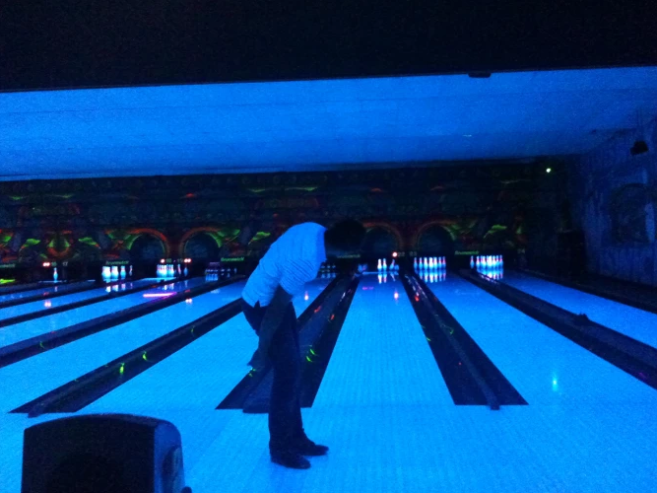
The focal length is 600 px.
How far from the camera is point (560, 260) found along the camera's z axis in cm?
985

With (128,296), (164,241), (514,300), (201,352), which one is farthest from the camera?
(164,241)

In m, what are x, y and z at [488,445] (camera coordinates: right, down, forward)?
(0.66, 0.82, 2.49)

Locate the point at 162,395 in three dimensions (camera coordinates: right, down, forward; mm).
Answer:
(-935, 838, 3399)

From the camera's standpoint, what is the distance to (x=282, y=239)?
2303 millimetres

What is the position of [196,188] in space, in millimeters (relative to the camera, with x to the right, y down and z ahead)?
(-2705, -1183, 12341)

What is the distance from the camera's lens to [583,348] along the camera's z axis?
4396mm

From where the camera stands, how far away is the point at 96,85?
7.79ft

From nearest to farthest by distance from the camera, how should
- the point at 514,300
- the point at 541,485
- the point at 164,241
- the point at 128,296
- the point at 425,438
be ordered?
the point at 541,485, the point at 425,438, the point at 514,300, the point at 128,296, the point at 164,241

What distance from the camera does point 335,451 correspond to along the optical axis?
8.12ft

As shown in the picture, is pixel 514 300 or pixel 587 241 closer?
pixel 514 300

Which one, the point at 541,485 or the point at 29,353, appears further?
the point at 29,353

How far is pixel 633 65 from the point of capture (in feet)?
7.42

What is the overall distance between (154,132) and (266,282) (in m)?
5.98

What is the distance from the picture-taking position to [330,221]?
12.1 meters

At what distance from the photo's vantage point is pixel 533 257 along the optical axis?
11781mm

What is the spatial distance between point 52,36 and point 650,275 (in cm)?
799

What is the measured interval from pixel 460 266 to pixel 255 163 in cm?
456

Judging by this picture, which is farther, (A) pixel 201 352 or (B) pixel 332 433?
(A) pixel 201 352

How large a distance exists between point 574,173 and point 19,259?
11.2m

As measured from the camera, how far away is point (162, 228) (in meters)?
12.4

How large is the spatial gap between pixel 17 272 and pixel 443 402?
11776mm

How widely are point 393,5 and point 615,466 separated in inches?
74.5
